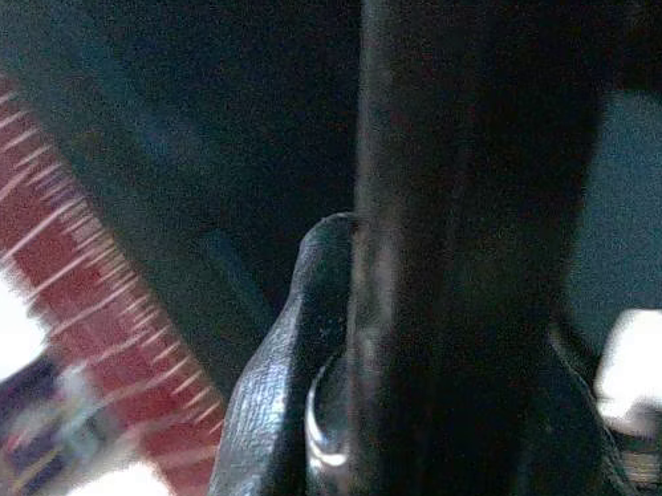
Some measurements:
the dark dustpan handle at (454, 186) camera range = 5.5 centimeters
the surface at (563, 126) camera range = 5.2 centimeters
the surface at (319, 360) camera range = 6.4 centimeters
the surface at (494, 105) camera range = 5.3 centimeters
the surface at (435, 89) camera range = 5.3 centimeters
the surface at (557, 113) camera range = 5.2 centimeters
